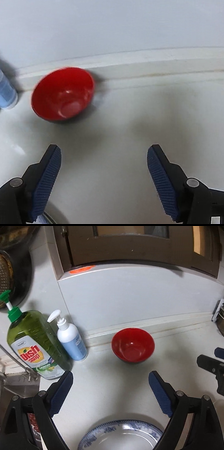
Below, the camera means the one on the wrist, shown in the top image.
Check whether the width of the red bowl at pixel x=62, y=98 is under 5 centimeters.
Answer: Nope
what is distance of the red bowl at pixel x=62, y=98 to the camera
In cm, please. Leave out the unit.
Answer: 35.3
